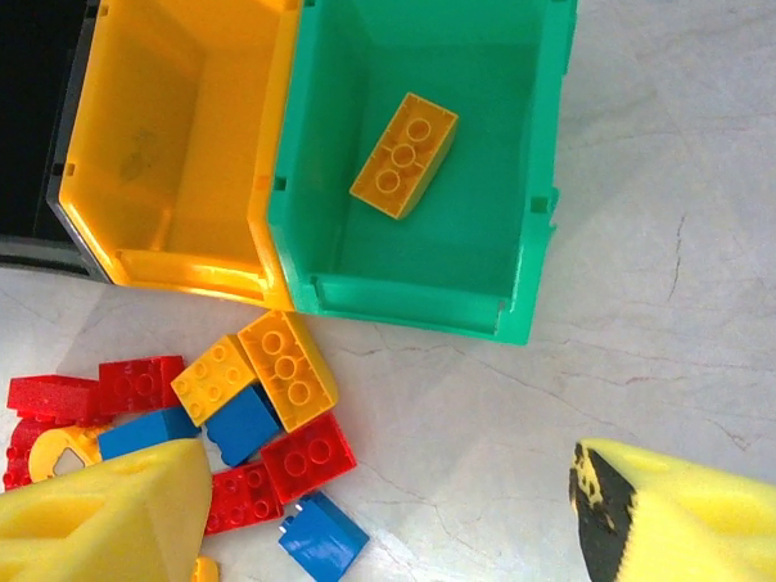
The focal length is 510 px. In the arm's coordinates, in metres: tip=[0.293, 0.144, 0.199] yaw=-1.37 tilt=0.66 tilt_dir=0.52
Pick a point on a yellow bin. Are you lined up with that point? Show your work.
Yellow bin: at (105, 120)
Where the gripper would land if lowered vertically: (470, 393)
Offset right in the image ≈ -0.184 m
Offset up in the image ≈ 0.148 m
Image right, in the arm's axes = (cos(yaw), sin(yaw)) = (cos(-1.37), sin(-1.37)) = (0.199, -0.980)
Image up, in the arm's axes = (-sin(yaw), cos(yaw)) = (0.980, 0.199)
Move = offset right × image right + offset up × image up = -0.184 × (0.199, -0.980) + 0.148 × (0.980, 0.199) = (0.108, 0.210) m
New position = tip + move = (0.293, 0.144) + (0.108, 0.210) = (0.401, 0.354) m
Distance to move = √(0.108² + 0.210²) = 0.236 m
Lined up (within 0.02 m)? 0.236 ≥ 0.02, so no
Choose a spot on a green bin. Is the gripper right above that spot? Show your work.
Green bin: at (541, 222)
Where the gripper would land if lowered vertically: (470, 393)
Offset right in the image ≈ 0.037 m
Offset up in the image ≈ 0.071 m
Image right, in the arm's axes = (cos(yaw), sin(yaw)) = (cos(-1.37), sin(-1.37)) = (0.199, -0.980)
Image up, in the arm's axes = (-sin(yaw), cos(yaw)) = (0.980, 0.199)
Move = offset right × image right + offset up × image up = 0.037 × (0.199, -0.980) + 0.071 × (0.980, 0.199) = (0.077, -0.022) m
New position = tip + move = (0.293, 0.144) + (0.077, -0.022) = (0.370, 0.122) m
Distance to move = √(0.077² + (-0.022)²) = 0.080 m
Lined up (within 0.02 m)? 0.080 ≥ 0.02, so no
